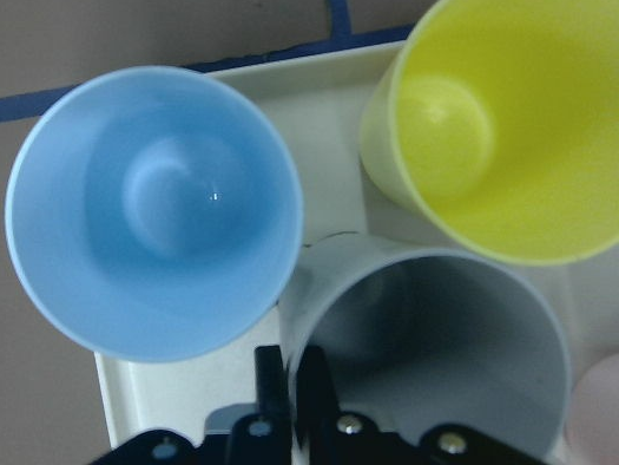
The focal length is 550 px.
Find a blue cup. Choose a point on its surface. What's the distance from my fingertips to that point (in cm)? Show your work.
Where the fingertips would meet: pixel (287, 380), depth ≈ 16.0 cm
Blue cup: pixel (153, 198), depth ≈ 22.2 cm
Ahead = object depth − fingertip depth = 22.2 − 16.0 = 6.2 cm
Right of the fingertips ≈ -4.9 cm
Down from the fingertips ≈ -5.1 cm
Straight-line distance = √(ahead² + right² + down²) = √(6.2² + (-4.9)² + (-5.1)²) = 9.4 cm
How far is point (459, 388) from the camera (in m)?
0.18
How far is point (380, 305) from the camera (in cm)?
22.1
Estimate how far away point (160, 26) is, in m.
0.23
